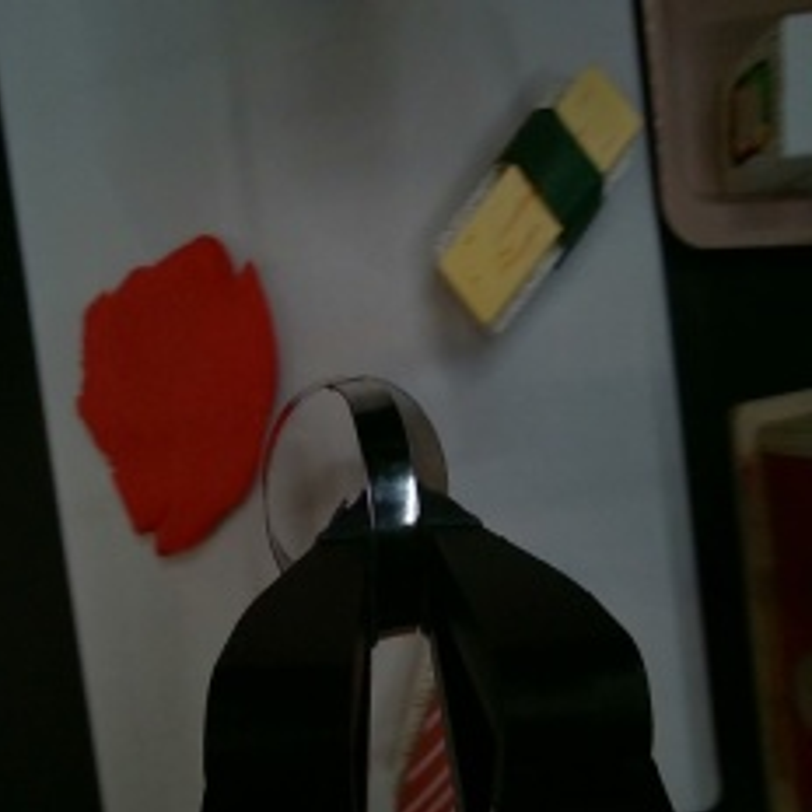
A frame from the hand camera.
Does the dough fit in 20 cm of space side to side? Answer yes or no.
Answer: Yes.
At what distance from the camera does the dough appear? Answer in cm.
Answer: 23.8
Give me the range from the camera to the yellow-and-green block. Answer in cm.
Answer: 20.1
